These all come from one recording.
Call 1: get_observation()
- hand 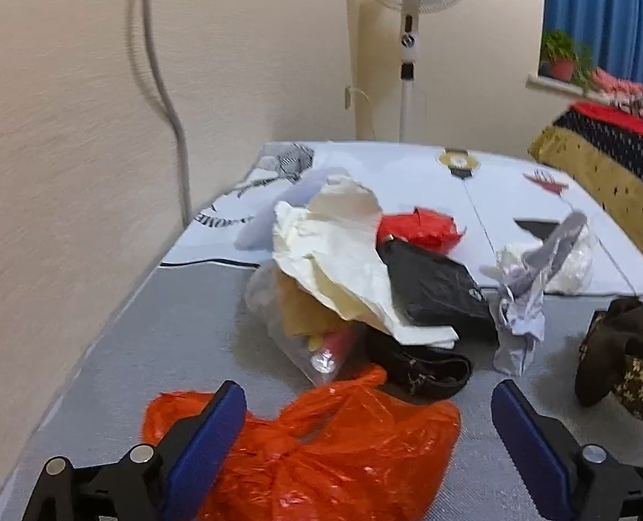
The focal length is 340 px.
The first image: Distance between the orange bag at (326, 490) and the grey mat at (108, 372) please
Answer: ~0.167m
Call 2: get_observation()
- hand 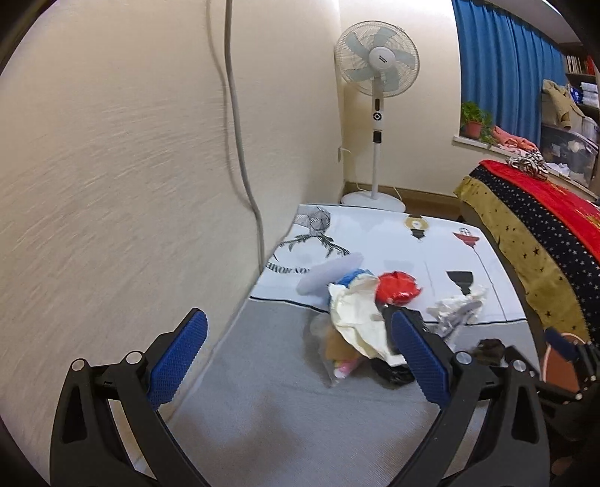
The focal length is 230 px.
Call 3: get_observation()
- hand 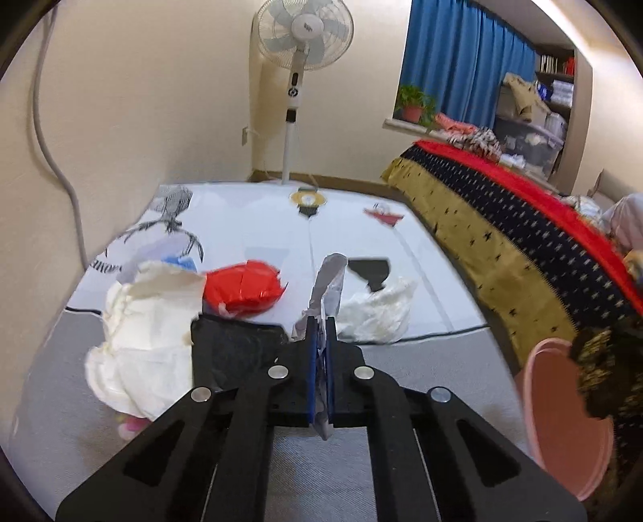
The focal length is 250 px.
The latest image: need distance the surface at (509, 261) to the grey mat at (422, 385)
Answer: ~0.389m
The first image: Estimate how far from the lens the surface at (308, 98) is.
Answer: ~0.706m
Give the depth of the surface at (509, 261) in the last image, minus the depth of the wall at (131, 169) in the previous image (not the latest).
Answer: 0.265m
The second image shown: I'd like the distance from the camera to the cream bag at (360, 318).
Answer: ~0.244m
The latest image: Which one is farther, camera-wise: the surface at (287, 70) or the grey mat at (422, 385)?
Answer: the surface at (287, 70)
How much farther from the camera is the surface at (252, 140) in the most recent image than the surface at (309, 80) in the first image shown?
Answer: 0.506m
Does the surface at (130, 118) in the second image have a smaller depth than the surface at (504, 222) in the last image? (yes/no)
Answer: yes
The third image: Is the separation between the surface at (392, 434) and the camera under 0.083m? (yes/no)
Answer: yes
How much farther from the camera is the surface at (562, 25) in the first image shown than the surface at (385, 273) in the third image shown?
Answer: 1.039m
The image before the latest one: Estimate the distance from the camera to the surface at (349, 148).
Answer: ~1.399m
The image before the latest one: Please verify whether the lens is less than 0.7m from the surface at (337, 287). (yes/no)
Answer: yes
